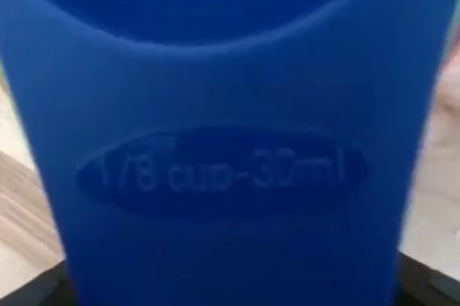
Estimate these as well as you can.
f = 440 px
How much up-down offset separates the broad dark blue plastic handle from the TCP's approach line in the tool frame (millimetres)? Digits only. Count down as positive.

-40

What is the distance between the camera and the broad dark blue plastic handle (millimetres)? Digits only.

52

